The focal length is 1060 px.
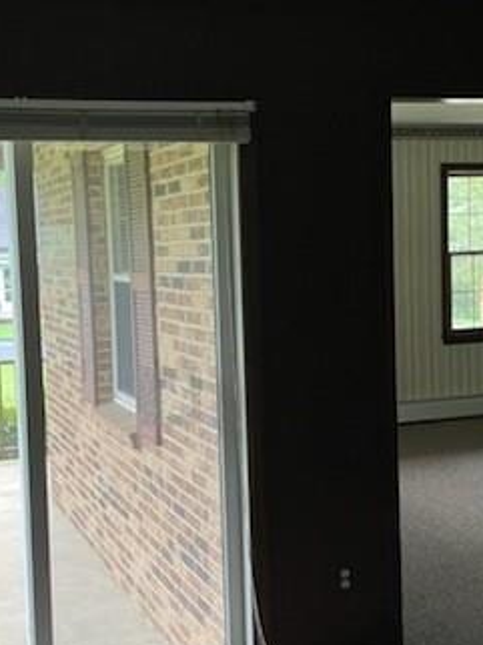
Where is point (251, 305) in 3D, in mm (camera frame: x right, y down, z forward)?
(33, -57, 3561)

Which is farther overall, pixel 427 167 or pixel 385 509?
pixel 427 167

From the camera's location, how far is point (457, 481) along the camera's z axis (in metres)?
6.50

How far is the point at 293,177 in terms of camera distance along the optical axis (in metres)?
3.58

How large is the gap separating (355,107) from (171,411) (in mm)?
1242

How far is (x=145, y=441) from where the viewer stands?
3.74 metres

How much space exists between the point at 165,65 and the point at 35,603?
181 cm

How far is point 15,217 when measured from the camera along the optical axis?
3.37 meters

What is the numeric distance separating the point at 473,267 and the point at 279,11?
535cm

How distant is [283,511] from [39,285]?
44.6 inches

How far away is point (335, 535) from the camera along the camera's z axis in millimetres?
3716

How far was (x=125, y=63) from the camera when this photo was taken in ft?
11.0

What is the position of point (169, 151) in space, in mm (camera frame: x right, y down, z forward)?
(-247, -586, 3620)

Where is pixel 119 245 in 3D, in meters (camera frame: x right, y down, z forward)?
(-0.42, -0.27, 3.64)

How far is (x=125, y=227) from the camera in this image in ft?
11.9

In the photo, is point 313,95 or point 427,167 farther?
point 427,167

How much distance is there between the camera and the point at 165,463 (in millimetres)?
3766

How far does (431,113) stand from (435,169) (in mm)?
589

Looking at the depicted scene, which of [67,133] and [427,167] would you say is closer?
[67,133]

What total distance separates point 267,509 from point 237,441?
0.25 m

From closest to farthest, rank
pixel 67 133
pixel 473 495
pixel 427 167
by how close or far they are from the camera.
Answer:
pixel 67 133, pixel 473 495, pixel 427 167

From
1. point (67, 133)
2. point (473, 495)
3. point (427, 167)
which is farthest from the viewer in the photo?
point (427, 167)

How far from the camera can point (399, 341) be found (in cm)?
825
